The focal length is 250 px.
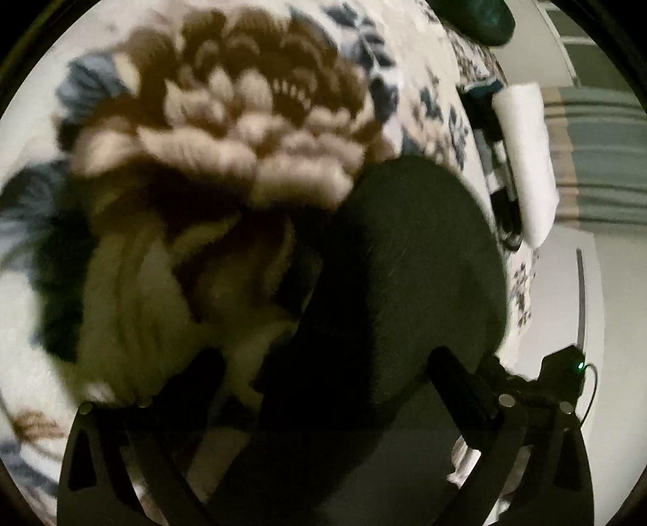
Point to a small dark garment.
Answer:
(409, 278)

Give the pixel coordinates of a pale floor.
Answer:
(566,291)

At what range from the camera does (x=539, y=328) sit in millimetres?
841

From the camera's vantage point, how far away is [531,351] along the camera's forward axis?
805 mm

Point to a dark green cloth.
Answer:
(473, 15)

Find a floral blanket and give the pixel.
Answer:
(227, 134)

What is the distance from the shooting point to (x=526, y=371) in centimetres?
76.7
